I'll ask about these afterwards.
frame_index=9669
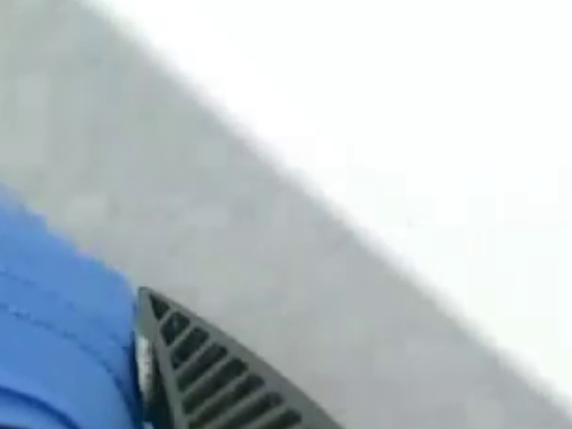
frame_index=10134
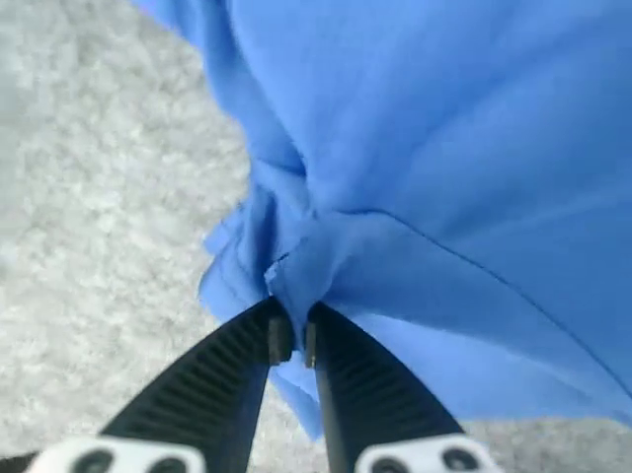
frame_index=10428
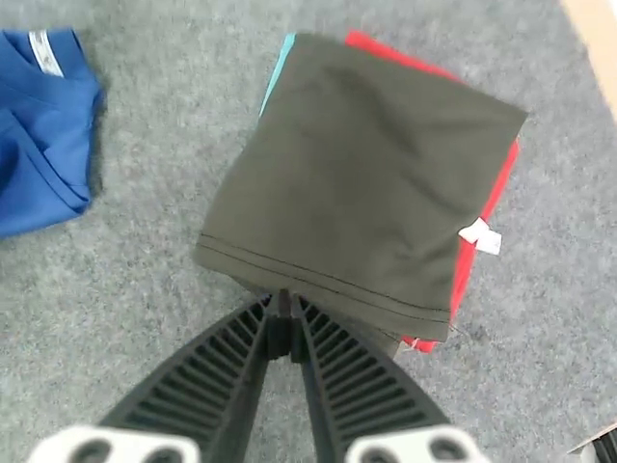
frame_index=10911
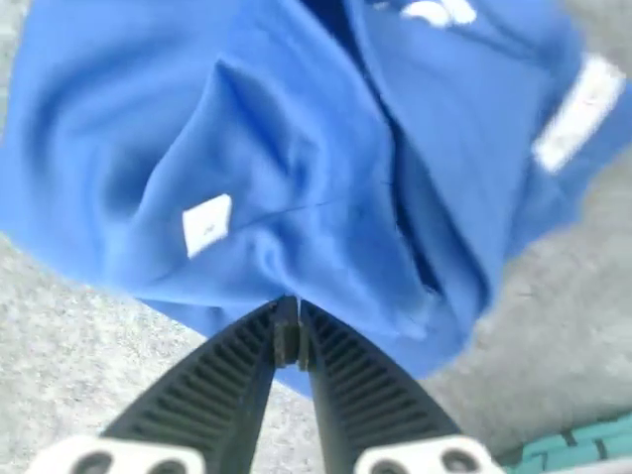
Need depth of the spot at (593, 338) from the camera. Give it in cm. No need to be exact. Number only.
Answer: 19
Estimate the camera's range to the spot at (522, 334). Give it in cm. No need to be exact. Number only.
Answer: 19
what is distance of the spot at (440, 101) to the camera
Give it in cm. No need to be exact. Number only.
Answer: 12
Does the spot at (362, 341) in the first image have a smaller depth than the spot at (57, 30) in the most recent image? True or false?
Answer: False.
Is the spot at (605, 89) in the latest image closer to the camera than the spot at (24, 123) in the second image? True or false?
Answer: False.
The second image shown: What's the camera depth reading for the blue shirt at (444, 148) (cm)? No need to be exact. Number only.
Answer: 10
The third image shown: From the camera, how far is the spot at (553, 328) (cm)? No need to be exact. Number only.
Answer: 34
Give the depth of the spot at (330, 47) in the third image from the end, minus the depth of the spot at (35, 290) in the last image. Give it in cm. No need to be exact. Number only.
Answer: -10
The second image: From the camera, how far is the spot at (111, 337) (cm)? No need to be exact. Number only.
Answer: 16
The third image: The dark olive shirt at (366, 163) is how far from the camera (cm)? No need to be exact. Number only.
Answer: 27
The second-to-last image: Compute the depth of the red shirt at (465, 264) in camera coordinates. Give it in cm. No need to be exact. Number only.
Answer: 28
